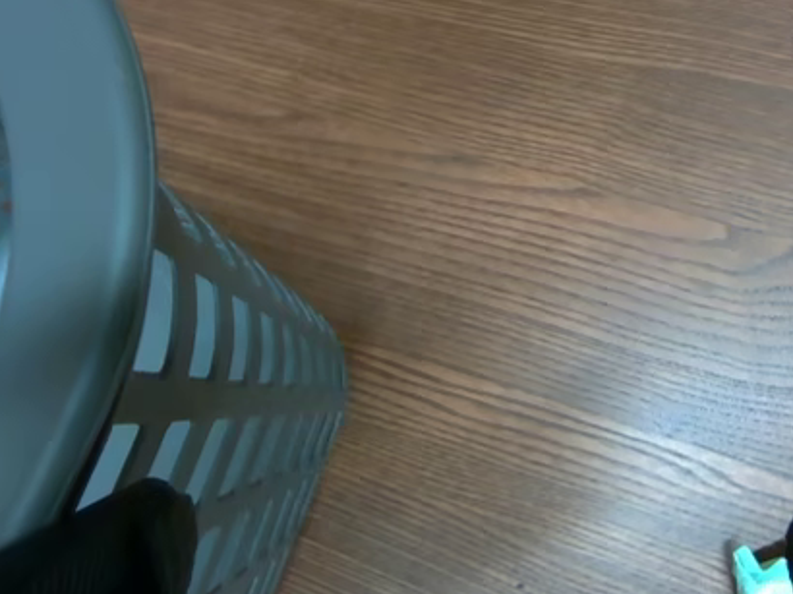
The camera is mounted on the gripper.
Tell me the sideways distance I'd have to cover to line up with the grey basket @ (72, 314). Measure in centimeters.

5.4 centimeters to the left, roughly.

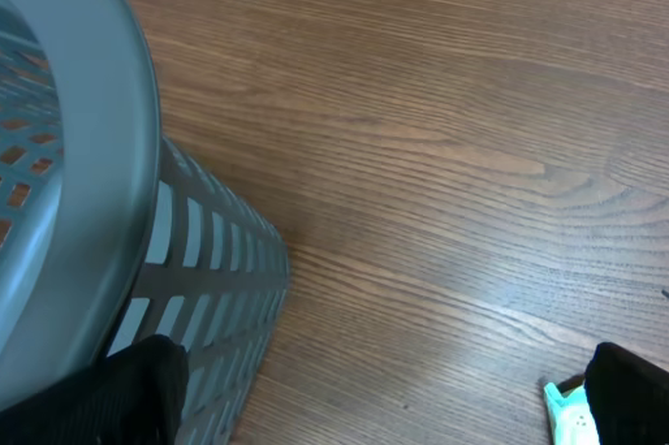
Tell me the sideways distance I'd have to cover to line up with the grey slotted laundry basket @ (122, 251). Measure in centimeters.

5.0 centimeters to the left, roughly.

